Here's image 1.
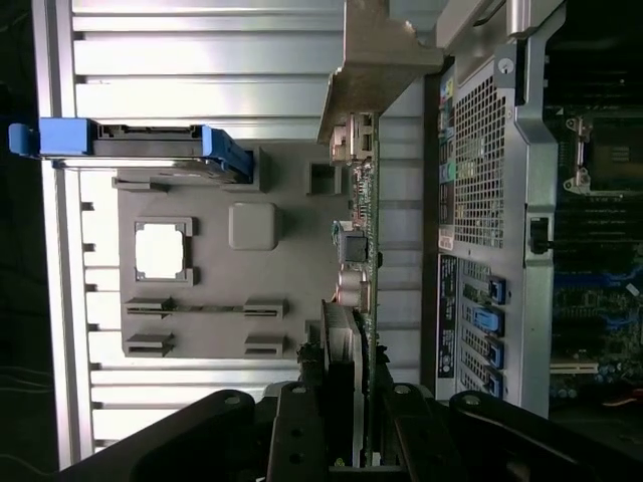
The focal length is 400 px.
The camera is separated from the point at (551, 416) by 35.7 cm.
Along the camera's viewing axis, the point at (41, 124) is 21.9 cm out.
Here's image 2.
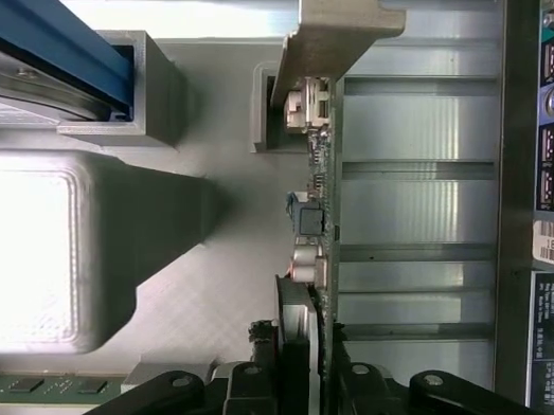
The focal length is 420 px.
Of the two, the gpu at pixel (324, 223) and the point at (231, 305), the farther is the point at (231, 305).
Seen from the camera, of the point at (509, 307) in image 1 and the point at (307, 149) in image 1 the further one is the point at (307, 149) in image 1.
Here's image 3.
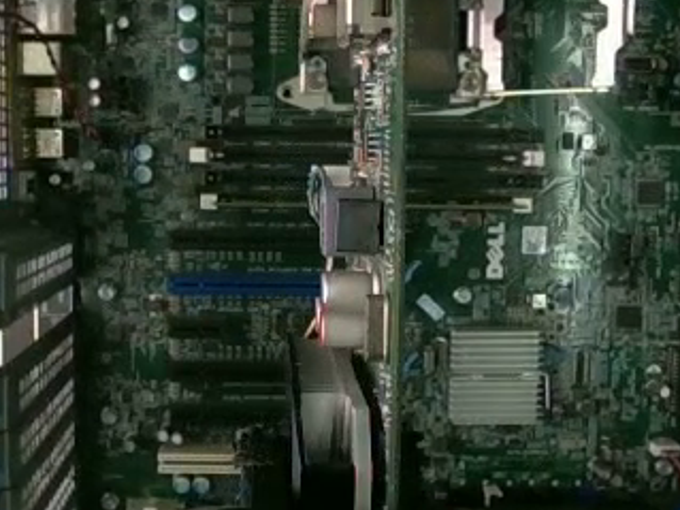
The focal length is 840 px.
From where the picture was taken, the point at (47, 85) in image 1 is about 37.3 cm away.
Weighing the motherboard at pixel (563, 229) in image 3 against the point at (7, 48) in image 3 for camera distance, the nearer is the point at (7, 48) in image 3.
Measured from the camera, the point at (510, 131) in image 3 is 38.6 cm away.
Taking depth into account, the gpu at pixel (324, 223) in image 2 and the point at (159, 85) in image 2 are 9.0 cm apart.
